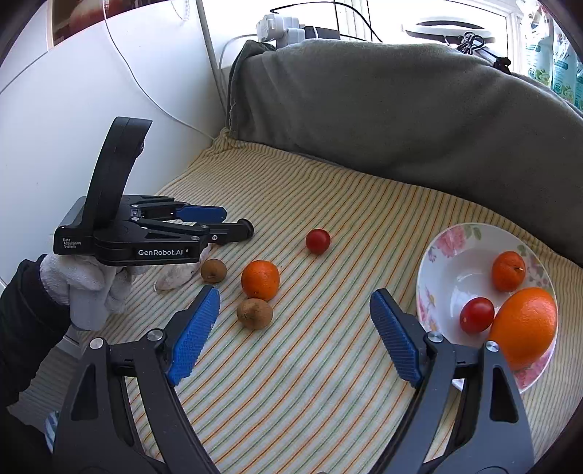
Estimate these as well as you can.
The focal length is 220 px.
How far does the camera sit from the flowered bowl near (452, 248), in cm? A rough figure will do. 18 centimeters.
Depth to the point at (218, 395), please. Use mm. 136 millimeters.
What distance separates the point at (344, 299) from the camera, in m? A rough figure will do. 0.19 meters.
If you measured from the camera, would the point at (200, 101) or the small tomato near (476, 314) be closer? The small tomato near (476, 314).
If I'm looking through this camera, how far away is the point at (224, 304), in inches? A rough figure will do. 8 inches.
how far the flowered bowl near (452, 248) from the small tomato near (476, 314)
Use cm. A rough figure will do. 7 centimeters.
